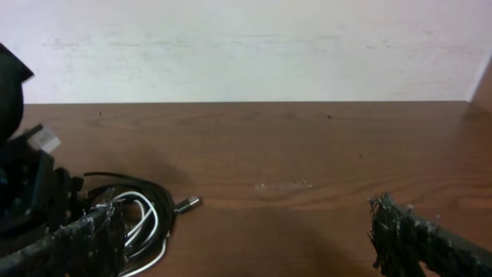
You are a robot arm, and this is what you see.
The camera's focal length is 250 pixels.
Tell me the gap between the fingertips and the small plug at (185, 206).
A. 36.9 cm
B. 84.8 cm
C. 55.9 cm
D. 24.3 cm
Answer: D.
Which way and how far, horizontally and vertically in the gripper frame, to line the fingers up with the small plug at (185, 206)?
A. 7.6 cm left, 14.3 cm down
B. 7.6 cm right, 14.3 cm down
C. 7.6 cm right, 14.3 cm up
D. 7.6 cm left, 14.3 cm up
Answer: A.
